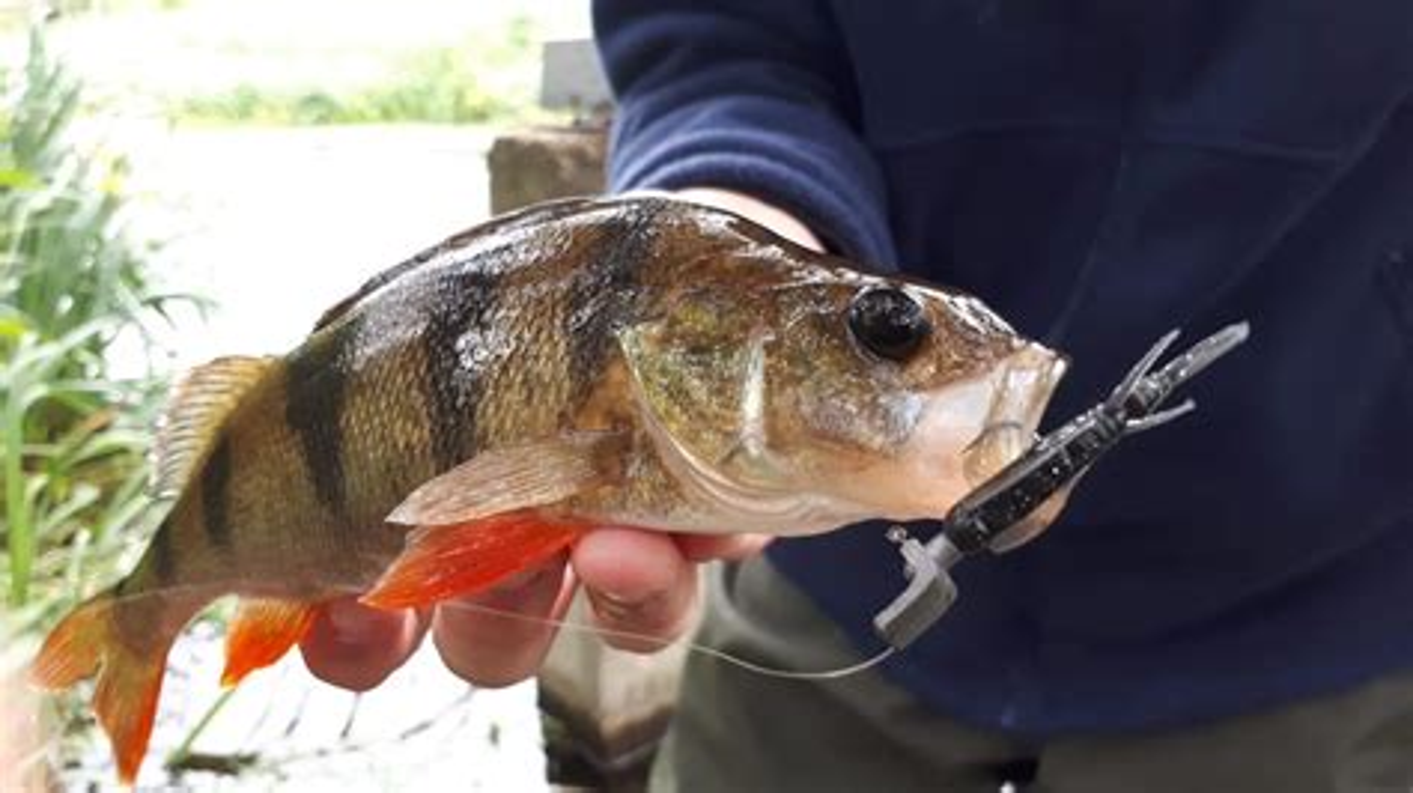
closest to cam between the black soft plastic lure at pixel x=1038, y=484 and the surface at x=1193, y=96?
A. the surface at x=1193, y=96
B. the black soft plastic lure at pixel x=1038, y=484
B.
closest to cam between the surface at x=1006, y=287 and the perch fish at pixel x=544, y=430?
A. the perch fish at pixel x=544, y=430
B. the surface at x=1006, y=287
A.
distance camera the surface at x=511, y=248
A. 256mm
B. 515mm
B.
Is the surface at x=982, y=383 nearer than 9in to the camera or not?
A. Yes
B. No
B.
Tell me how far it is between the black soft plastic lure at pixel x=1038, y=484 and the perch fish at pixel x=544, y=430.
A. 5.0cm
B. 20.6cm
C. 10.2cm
C.
